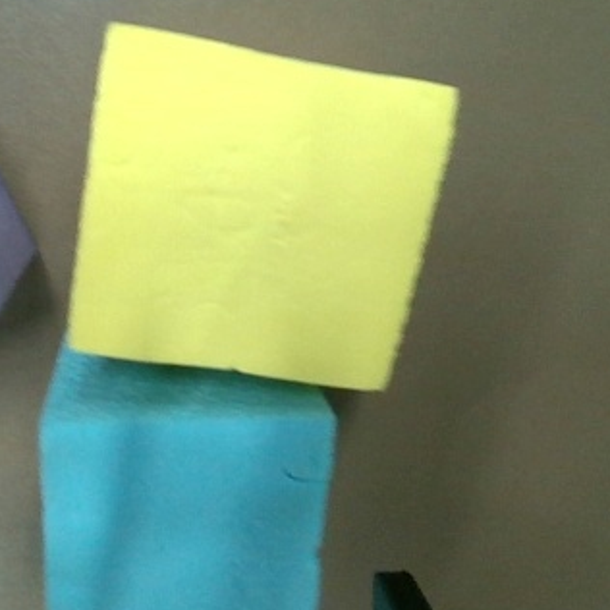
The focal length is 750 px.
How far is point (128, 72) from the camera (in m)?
0.124
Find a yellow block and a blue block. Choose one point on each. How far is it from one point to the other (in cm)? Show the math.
Yellow block: at (259, 205), depth ≈ 13.3 cm
Blue block: at (186, 514), depth ≈ 14.5 cm
Gap across the image ≈ 6.0 cm
Depth gap = 14.5 - 13.3 = 1.2 cm
Distance = √(gap across the image² + depth gap²) = √(6.0² + 1.2²) = 6.1 cm
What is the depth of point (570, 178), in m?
0.193
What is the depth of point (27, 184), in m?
0.187
